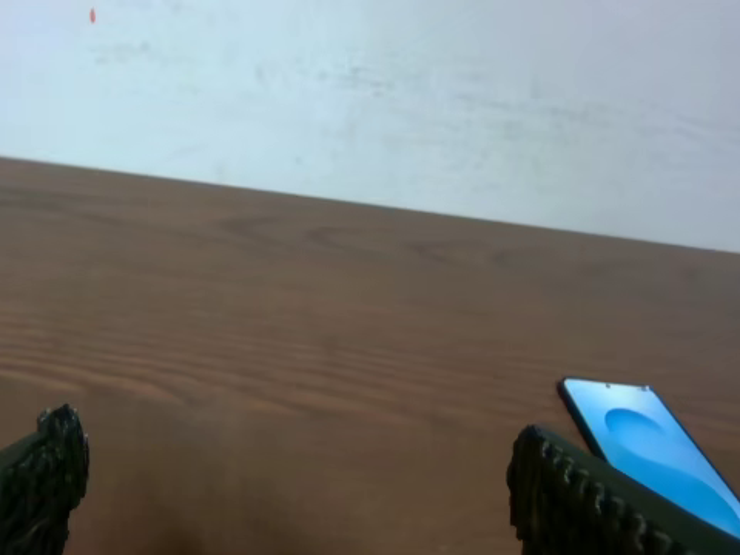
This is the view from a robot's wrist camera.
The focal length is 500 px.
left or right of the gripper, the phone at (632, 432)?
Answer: Right
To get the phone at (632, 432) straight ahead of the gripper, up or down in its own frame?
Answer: Down
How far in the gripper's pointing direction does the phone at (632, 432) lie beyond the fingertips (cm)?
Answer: 18.4 cm
